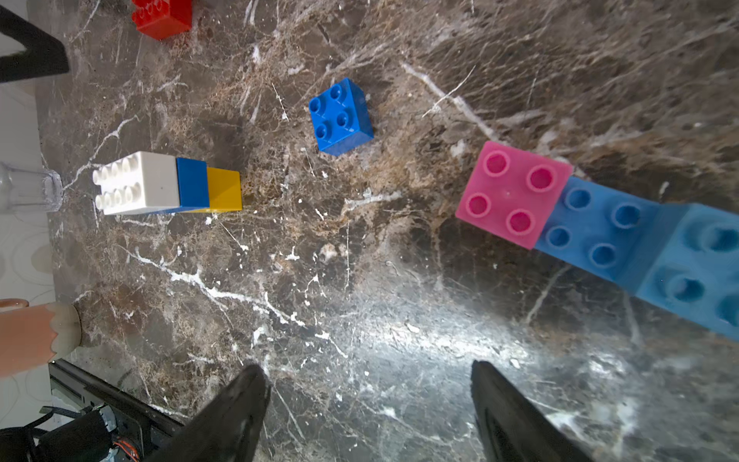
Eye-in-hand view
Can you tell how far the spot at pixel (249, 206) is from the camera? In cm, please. 23 centimetres
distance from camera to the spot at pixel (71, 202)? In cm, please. 42 centimetres
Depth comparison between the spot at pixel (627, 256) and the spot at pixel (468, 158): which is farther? the spot at pixel (468, 158)
